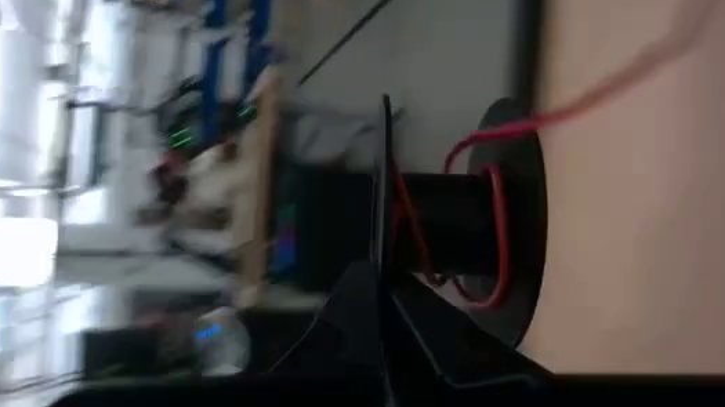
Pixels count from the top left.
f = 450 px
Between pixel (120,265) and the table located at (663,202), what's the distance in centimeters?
Approx. 432 cm

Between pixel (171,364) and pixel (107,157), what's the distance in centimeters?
Approx. 261 cm

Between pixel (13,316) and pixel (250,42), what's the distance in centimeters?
Approx. 359 cm

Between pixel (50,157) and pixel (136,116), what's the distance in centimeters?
Approx. 82 cm

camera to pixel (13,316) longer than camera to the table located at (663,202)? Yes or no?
Yes

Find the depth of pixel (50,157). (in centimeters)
Approx. 392 cm

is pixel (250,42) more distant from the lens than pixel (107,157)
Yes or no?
Yes

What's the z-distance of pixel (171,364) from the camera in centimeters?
Approx. 221 cm

